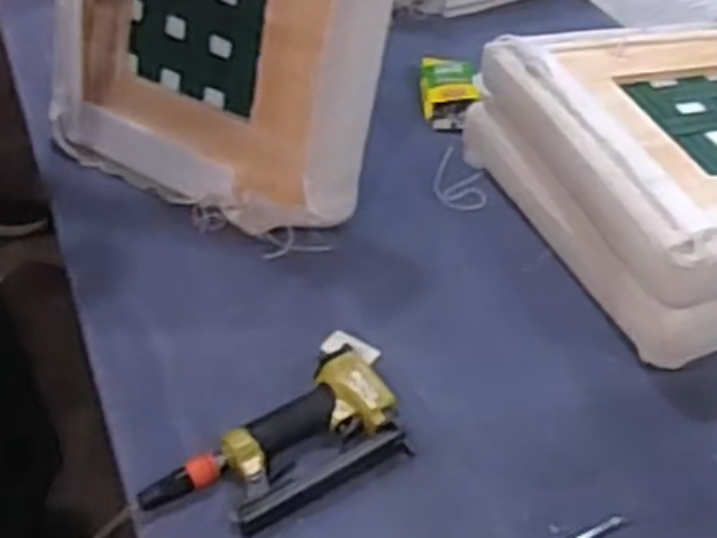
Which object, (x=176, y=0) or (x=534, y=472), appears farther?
(x=176, y=0)

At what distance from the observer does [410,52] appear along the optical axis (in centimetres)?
178.7

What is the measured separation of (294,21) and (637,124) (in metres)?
0.445

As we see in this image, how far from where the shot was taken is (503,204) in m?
1.378

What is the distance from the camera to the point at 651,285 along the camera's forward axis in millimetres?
1052

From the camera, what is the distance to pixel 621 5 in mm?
2159

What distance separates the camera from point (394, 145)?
152.1 cm

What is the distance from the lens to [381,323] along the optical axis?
124.4 cm

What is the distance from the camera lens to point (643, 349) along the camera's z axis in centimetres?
113.5

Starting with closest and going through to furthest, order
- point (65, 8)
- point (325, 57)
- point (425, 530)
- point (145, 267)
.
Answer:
point (425, 530), point (325, 57), point (145, 267), point (65, 8)

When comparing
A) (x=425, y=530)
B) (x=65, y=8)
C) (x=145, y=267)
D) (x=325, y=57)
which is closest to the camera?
(x=425, y=530)

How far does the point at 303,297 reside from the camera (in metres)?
1.273

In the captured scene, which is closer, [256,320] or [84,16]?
[256,320]

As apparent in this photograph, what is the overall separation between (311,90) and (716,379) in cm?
57.3

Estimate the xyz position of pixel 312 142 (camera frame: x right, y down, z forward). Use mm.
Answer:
(-54, -150, 1212)

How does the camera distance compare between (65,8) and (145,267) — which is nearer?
(145,267)

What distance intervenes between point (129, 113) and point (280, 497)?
0.643m

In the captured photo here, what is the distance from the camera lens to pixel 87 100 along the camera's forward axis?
1.468 m

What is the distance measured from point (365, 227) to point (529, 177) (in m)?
0.227

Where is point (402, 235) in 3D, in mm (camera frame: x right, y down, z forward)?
(59, -45, 1353)

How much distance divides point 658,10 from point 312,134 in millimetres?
1405

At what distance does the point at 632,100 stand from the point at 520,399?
44.3cm

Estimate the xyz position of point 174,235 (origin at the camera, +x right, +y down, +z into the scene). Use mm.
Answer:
(-235, -45, 1345)
